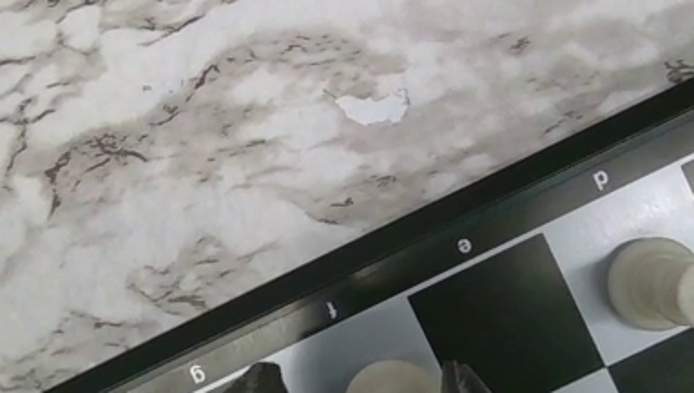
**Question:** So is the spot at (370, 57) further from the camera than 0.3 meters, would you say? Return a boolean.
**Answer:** False

